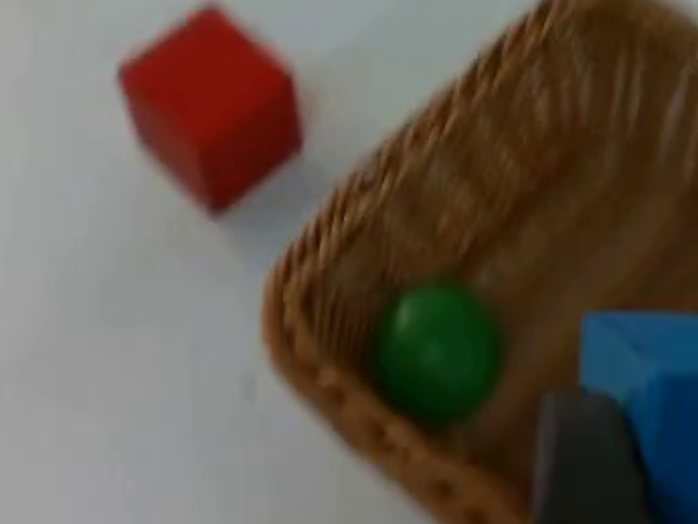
Operator: What is the distance between the camera and the cube near x=207, y=96? I need it in m. A rough figure will do. Tell me briefly.
Robot: Close to 0.45 meters.
Operator: What's the cube near x=207, y=96's width? I need it in m. A rough figure will do. Tell me briefly.
Robot: roughly 0.06 meters
Operator: Estimate depth: the basket. I need it in m. A rough figure will do. Answer in a sentence.
Robot: I'd estimate 0.48 meters.
Operator: Looking at the picture, what's the actual width of the green ball? I need it in m. A rough figure will do. Answer in a sentence.
Robot: I'd say 0.04 meters.
Operator: Distance between the cube near x=207, y=96 and the green ball near x=438, y=351 please
I need it in m. A rough figure will do. Answer in a sentence.
Robot: That's roughly 0.13 meters.
